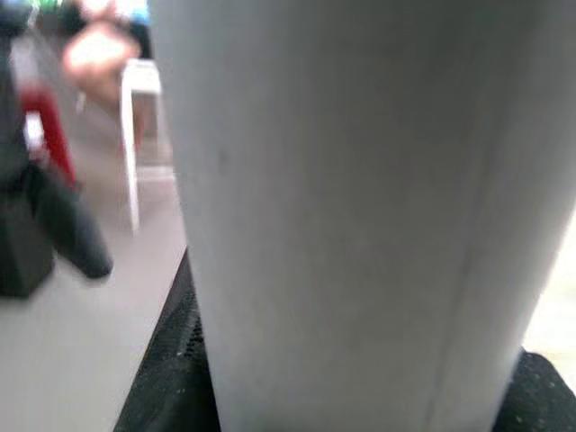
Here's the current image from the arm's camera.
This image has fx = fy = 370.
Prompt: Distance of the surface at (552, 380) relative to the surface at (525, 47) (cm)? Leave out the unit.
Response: 6.0

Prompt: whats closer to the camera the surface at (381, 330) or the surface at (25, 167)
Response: surface at (381, 330)

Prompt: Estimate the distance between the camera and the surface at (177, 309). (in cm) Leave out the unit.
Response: 6.5

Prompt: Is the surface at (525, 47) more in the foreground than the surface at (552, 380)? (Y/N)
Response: Y

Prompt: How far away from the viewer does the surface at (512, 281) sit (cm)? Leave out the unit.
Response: 5.2

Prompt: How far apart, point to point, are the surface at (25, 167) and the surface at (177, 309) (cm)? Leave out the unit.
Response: 14.0

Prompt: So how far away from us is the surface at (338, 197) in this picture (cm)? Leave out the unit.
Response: 4.5

